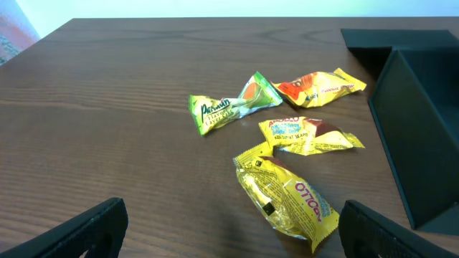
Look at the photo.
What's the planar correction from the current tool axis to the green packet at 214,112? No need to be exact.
The sideways and vertical offset from the gripper's axis to the green packet at 214,112 is 2 centimetres to the left and 4 centimetres down.
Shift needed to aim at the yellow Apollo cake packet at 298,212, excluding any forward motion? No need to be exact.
Move 6 centimetres to the right and 8 centimetres down.
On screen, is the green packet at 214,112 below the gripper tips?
No.
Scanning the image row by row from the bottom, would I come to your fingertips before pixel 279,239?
No.
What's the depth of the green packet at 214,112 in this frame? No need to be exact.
29 centimetres or so.
